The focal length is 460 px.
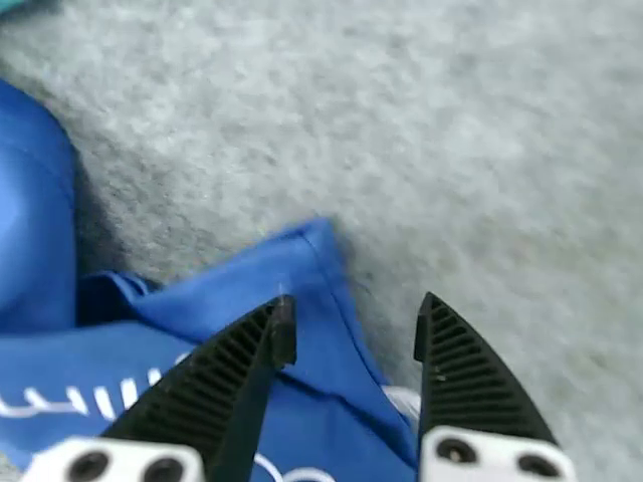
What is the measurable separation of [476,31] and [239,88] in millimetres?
57

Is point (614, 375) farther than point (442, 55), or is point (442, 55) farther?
point (614, 375)

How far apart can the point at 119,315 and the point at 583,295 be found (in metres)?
0.138

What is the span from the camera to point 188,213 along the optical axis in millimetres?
129

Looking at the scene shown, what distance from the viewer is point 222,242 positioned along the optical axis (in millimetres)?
133

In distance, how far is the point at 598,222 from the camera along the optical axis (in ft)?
0.409

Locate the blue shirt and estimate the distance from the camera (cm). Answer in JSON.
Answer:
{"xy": [212, 302], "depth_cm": 12.9}

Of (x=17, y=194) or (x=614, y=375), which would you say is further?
(x=614, y=375)

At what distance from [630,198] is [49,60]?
0.153 metres

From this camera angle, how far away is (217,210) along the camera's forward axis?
0.421 ft

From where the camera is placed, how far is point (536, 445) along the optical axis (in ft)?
0.243

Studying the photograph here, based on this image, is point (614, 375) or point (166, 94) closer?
point (166, 94)

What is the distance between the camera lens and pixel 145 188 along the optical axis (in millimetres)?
126

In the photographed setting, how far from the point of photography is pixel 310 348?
0.464 ft

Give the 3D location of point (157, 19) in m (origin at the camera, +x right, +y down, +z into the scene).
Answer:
(-0.036, -0.051, 0.107)

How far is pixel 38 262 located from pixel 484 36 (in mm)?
113

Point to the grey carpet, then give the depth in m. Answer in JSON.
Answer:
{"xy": [482, 132], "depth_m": 0.115}

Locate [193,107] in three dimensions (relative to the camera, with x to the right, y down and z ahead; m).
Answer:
(-0.030, -0.033, 0.116)

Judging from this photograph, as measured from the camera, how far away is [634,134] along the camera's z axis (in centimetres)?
11.4
